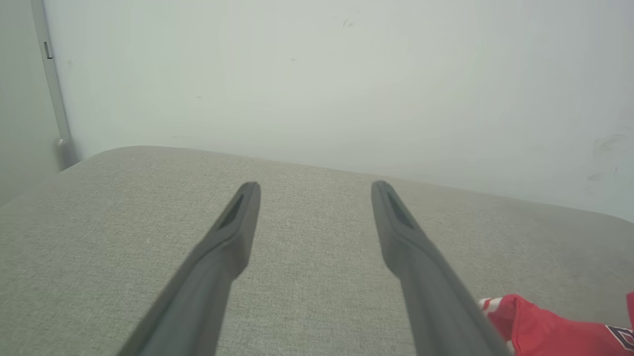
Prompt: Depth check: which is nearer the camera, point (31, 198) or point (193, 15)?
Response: Point (31, 198)

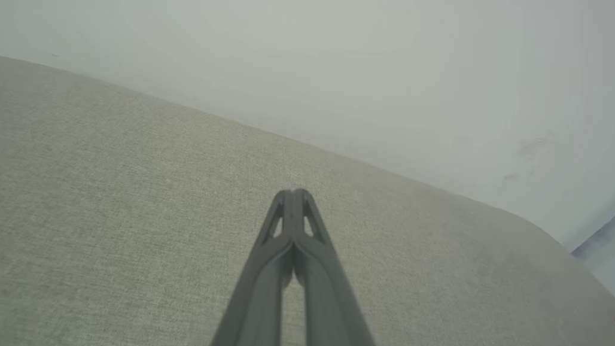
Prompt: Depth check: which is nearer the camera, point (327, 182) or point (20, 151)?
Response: Point (20, 151)

